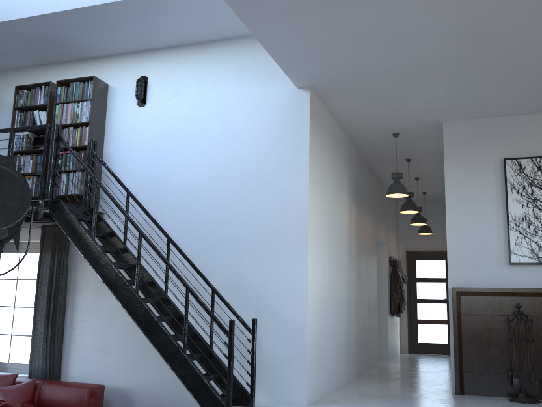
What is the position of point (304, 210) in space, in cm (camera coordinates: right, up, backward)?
(35, -7, -604)

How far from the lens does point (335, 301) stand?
22.9 feet

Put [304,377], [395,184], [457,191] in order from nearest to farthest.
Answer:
[304,377]
[457,191]
[395,184]

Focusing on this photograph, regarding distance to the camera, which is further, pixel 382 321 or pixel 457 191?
pixel 382 321

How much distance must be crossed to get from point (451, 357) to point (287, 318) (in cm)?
225

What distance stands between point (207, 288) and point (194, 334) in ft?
1.83

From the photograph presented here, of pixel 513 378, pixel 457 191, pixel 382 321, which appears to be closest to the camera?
pixel 513 378

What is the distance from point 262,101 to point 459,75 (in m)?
2.10

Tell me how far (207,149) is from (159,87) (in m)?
1.07

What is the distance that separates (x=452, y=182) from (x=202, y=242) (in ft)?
10.4

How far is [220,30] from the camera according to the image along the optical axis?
651cm

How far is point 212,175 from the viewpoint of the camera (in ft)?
21.2

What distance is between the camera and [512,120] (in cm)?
703

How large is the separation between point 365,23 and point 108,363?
454 centimetres

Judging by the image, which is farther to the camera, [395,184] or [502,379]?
[395,184]

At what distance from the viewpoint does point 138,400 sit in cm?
631

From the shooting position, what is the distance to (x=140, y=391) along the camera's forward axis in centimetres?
632

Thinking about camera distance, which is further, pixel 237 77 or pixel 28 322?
pixel 28 322

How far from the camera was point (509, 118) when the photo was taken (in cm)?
705

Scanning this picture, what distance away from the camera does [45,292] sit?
22.4ft

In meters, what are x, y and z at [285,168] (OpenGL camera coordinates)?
(0.16, 0.37, -6.19)

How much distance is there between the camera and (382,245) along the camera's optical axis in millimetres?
11200

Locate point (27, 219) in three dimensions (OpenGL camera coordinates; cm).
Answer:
(-303, -19, -718)
